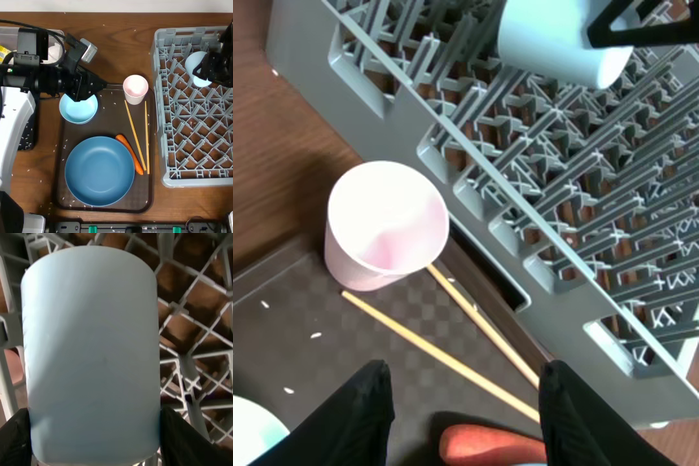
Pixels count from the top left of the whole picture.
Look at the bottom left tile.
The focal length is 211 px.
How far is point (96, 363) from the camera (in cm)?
7.5
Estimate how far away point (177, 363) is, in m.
0.22
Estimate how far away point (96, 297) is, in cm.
7.5
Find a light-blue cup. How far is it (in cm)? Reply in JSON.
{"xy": [91, 355], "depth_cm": 7.5}
